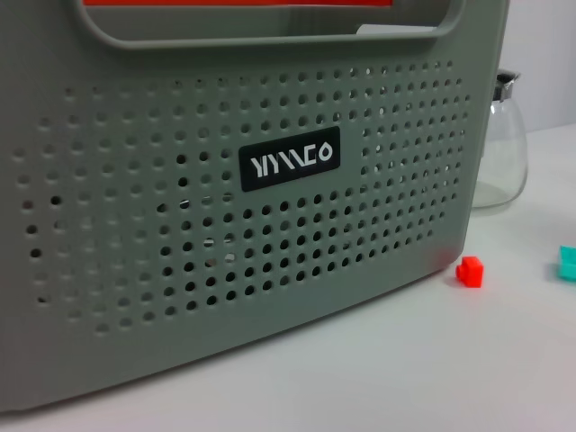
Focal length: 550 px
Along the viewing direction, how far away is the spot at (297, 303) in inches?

11.7 inches

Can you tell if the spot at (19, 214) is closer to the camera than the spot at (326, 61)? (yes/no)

Yes

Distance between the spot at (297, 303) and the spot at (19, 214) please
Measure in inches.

5.8 inches

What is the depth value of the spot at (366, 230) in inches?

12.1 inches

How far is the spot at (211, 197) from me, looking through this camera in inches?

9.7 inches

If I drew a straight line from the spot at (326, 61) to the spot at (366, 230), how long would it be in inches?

3.9 inches

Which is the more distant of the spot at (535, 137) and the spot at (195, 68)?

The spot at (535, 137)

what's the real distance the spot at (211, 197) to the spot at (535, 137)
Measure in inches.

26.3 inches

